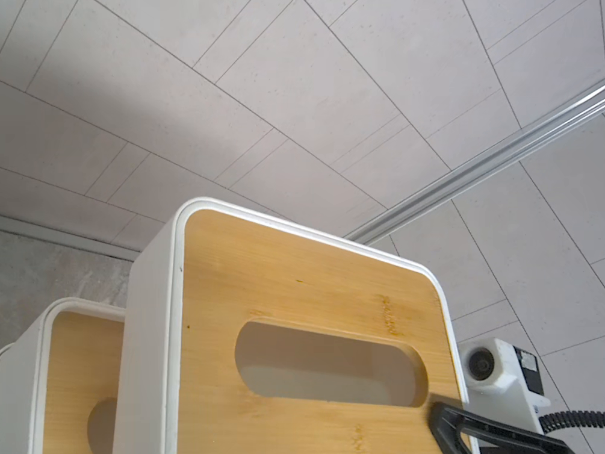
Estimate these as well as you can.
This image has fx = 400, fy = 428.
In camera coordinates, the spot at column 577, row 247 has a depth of 29.7 in.
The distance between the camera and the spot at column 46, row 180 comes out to 19.9 in.
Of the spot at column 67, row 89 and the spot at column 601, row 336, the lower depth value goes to the spot at column 67, row 89.
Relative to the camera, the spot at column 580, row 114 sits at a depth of 31.1 in.
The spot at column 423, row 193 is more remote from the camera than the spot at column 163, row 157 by 12.4 in.
